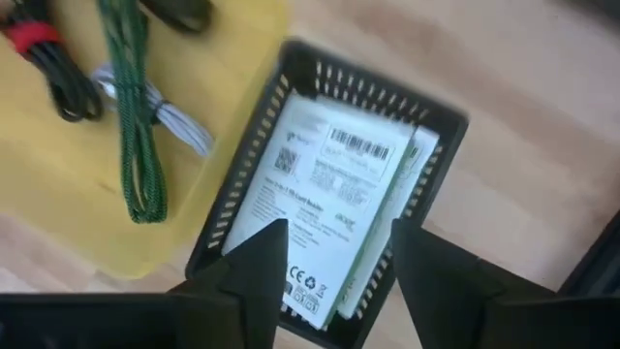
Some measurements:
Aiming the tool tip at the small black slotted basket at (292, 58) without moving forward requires 2.2 centimetres left and 5.6 centimetres up.
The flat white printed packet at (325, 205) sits 5.8 centimetres from the gripper's fingertips.
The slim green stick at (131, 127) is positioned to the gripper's left.
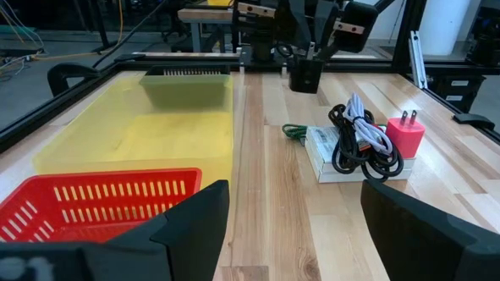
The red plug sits 24.4 centimetres from the gripper's fingertips.
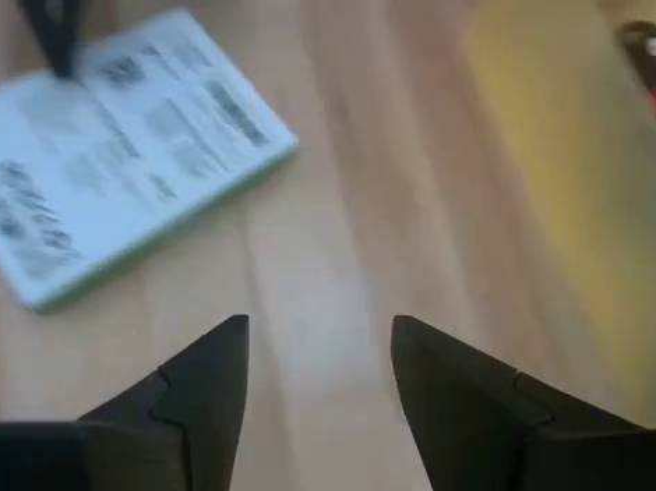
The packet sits 12.4 centimetres from the gripper's fingertips.
